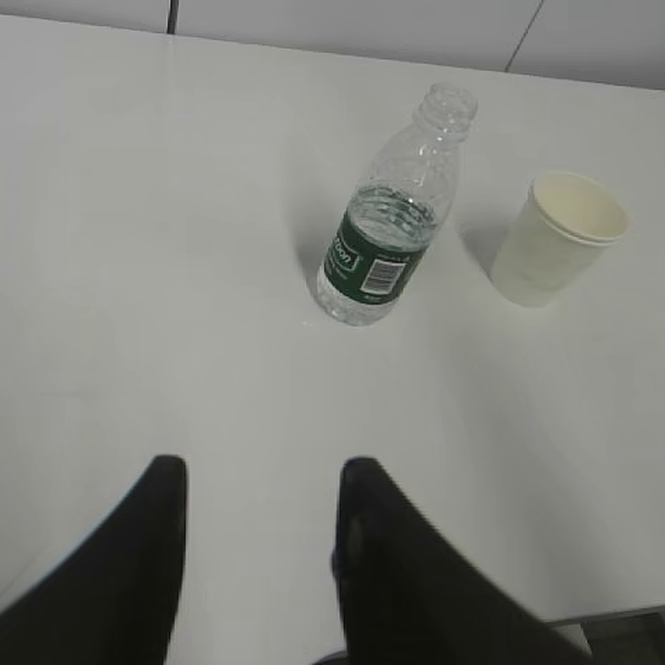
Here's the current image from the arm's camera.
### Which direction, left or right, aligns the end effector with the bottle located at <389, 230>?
right

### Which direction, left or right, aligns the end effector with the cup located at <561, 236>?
right

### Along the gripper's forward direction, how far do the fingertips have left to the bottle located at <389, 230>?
approx. 29 cm

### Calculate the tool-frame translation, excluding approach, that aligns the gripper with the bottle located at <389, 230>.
right: 7 cm; down: 3 cm

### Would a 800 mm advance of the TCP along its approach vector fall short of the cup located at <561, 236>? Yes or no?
no

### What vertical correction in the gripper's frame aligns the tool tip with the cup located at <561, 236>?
down: 5 cm

